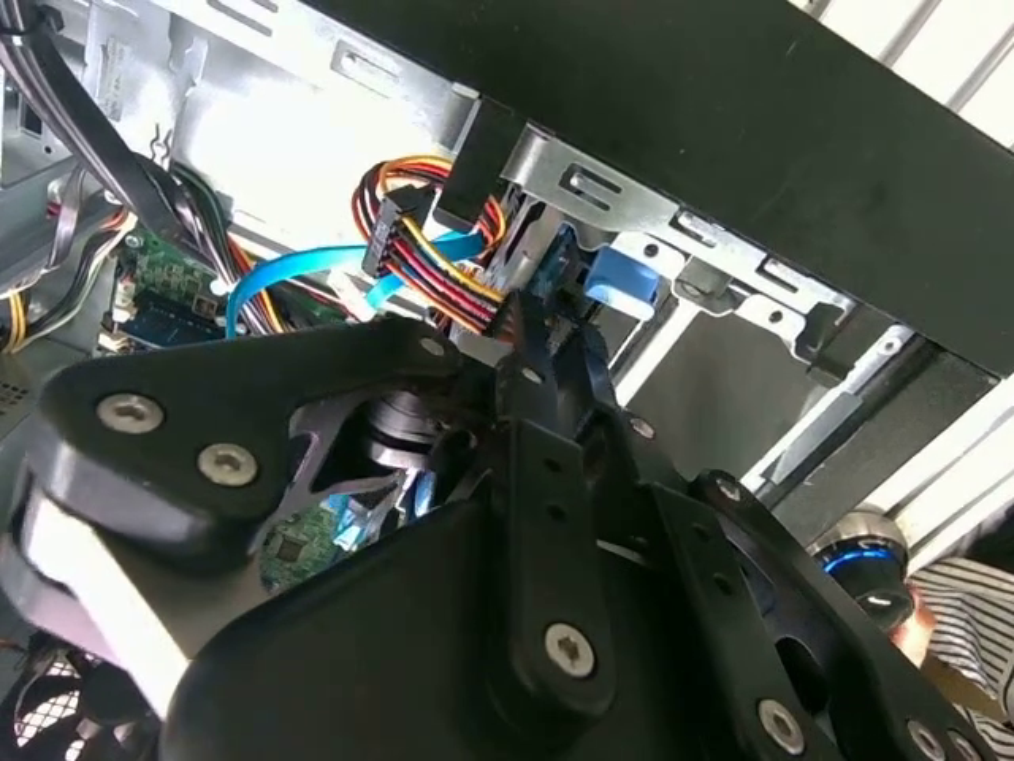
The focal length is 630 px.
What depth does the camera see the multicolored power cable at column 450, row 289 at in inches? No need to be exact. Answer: 6 in.
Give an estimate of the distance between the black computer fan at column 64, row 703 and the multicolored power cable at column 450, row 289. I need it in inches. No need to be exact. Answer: 13 in.
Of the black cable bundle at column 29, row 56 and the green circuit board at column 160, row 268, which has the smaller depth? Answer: The black cable bundle.
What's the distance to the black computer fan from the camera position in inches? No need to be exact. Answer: 13 in.
